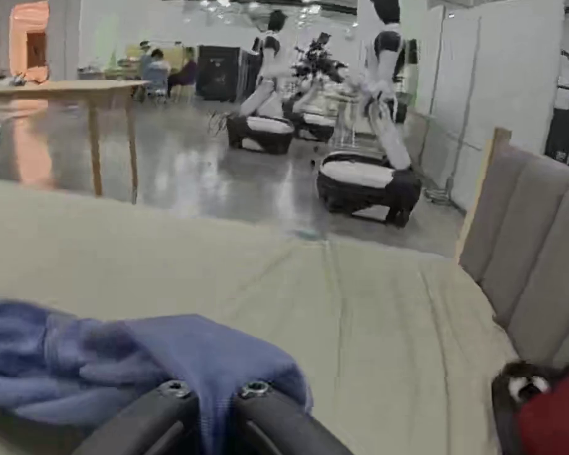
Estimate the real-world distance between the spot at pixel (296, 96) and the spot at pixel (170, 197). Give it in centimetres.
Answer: ~304.1 centimetres
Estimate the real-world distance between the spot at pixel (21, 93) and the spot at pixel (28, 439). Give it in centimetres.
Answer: ~194.2 centimetres
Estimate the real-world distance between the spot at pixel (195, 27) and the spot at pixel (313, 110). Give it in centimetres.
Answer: ~479.1 centimetres
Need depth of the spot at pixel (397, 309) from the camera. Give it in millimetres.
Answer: ~675 millimetres
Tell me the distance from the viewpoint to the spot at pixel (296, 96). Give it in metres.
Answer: ~4.691 metres
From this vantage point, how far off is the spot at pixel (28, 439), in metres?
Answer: ~0.282 metres
